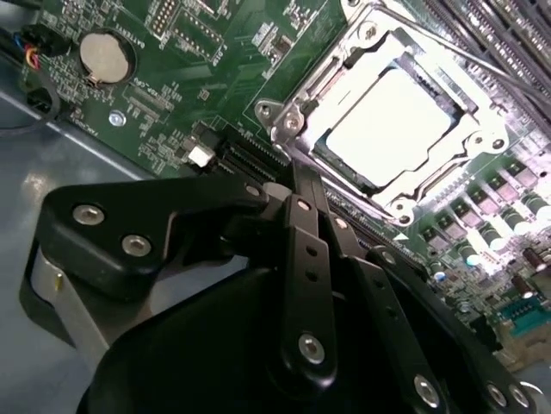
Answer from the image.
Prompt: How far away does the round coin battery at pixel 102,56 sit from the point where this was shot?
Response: 141 mm

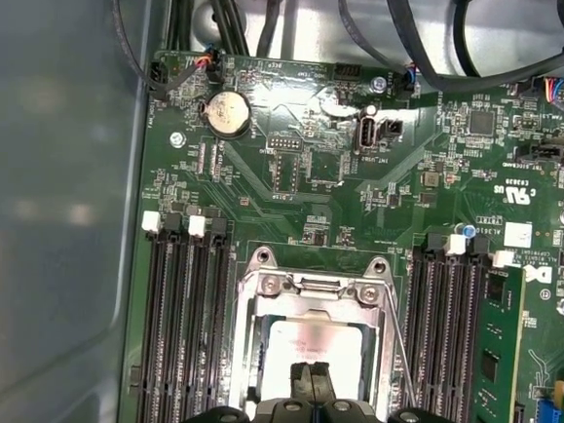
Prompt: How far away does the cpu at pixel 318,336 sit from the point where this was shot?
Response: 178 mm

